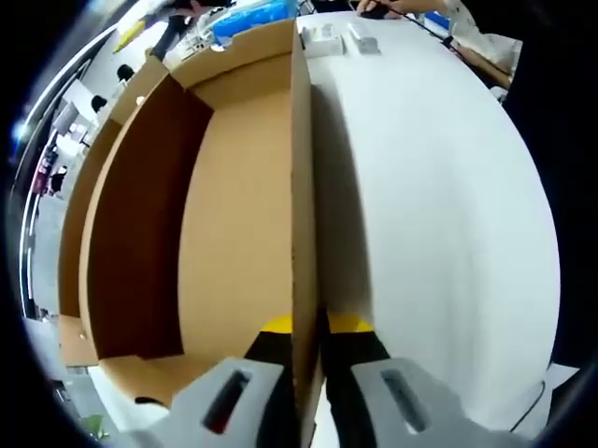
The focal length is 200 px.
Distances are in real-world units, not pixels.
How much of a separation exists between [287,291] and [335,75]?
24.5cm

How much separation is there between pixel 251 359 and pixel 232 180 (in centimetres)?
14.9

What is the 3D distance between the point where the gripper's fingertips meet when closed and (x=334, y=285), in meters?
0.021

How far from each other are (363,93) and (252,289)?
218 mm

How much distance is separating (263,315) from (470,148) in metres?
0.238

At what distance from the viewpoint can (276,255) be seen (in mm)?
140

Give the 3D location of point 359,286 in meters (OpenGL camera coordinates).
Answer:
(0.031, -0.041, -0.128)

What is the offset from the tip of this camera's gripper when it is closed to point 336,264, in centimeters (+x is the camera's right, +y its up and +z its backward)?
(1.9, 2.3, -1.0)

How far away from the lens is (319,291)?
0.124 meters

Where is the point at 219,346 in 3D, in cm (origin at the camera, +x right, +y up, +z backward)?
(-7.8, -10.0, -12.6)

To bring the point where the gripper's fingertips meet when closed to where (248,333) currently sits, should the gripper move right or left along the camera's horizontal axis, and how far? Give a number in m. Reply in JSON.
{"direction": "left", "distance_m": 0.047}

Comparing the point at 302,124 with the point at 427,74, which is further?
the point at 427,74

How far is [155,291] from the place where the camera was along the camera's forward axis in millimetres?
130

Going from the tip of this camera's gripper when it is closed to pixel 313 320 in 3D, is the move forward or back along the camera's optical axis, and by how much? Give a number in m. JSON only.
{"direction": "back", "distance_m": 0.031}

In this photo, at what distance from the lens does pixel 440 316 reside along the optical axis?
0.110 metres

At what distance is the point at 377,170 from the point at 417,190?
0.117 ft

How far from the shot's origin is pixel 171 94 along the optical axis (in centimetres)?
14.2

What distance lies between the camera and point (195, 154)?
189 millimetres

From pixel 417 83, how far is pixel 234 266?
0.282 metres

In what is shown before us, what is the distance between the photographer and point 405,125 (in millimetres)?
156

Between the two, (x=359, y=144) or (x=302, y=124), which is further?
(x=359, y=144)

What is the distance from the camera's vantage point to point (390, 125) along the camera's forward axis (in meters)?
0.158

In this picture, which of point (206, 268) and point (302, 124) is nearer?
point (302, 124)

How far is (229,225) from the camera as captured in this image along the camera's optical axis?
0.154 m

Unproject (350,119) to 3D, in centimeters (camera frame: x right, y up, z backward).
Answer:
(3.6, 10.2, -16.7)
